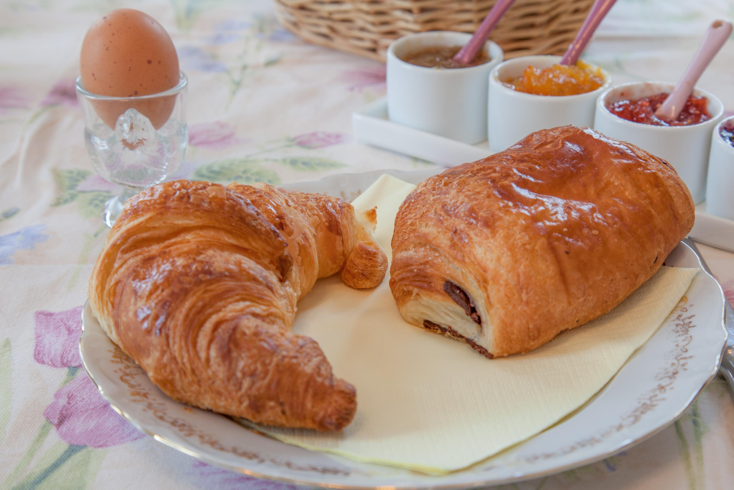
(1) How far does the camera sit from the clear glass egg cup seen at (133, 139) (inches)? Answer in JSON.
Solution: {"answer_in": 16.2}
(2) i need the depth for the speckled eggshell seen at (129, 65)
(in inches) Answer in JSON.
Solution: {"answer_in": 15.6}
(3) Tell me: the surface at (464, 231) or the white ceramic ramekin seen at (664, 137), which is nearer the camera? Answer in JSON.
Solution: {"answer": "surface at (464, 231)"}
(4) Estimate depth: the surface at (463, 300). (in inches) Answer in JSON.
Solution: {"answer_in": 12.5}
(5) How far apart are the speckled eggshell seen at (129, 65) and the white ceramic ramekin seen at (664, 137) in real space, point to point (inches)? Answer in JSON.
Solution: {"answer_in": 9.1}
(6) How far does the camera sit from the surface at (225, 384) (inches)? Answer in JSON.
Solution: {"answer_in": 11.1}
